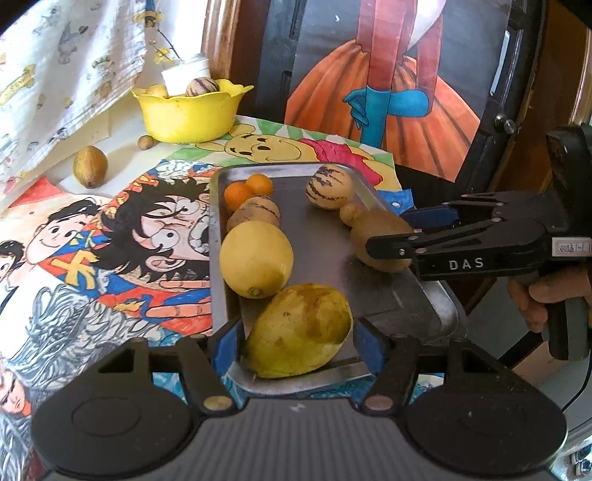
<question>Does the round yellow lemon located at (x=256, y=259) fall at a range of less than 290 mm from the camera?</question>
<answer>Yes.</answer>
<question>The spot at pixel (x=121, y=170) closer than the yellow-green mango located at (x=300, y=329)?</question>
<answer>No.</answer>
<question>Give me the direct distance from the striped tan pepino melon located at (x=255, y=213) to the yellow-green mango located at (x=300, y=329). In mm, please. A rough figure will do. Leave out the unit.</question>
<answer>120</answer>
